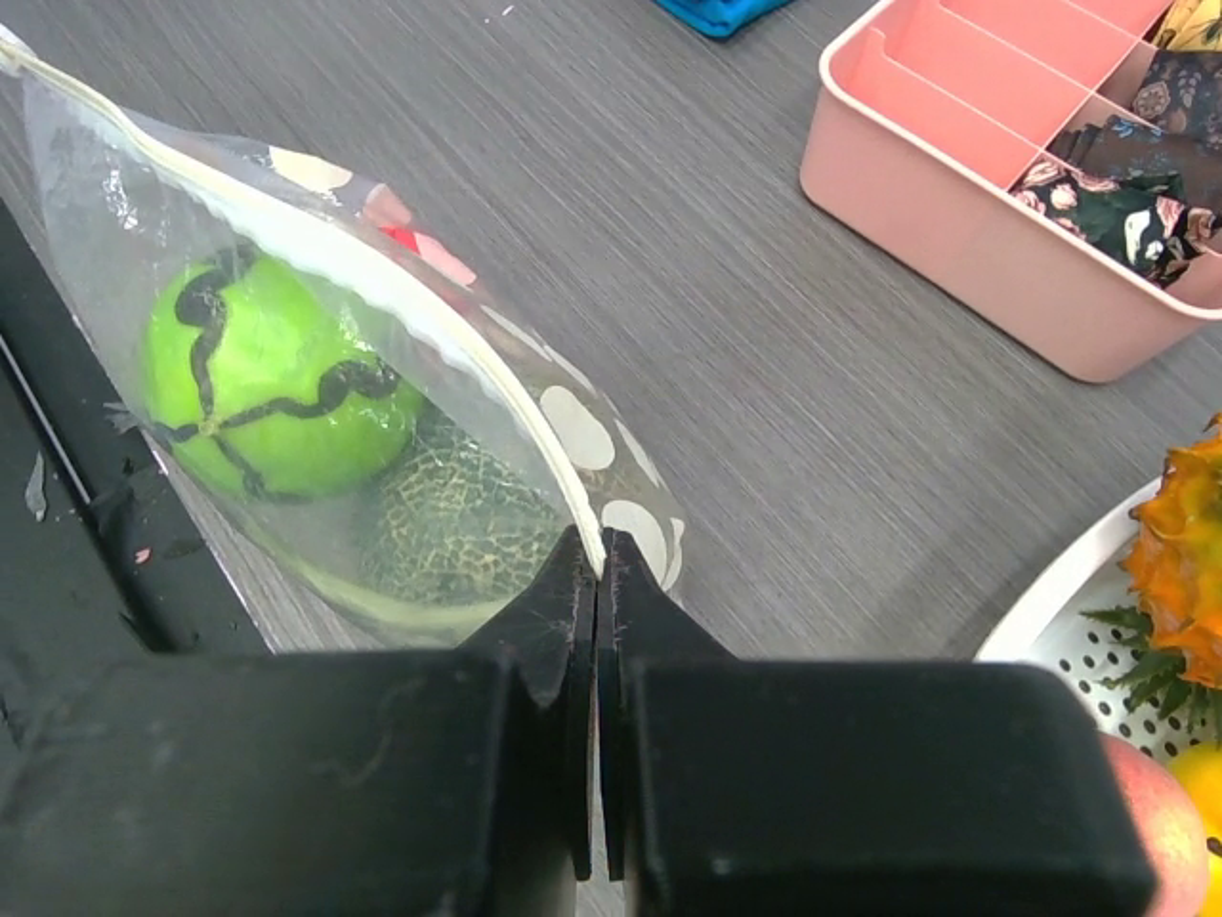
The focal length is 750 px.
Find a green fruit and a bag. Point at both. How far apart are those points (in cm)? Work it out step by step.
Green fruit: at (270, 400), depth ≈ 20.0 cm
Bag: at (384, 428), depth ≈ 20.4 cm
Gap in the image plane ≈ 3.1 cm
Depth gap = 20.4 - 20.0 = 0.4 cm
Total distance = √(gap in the image plane² + depth gap²) = √(3.1² + 0.4²) = 3.1 cm
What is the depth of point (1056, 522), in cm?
37.7
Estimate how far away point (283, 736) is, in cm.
3.3
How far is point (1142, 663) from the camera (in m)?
0.34
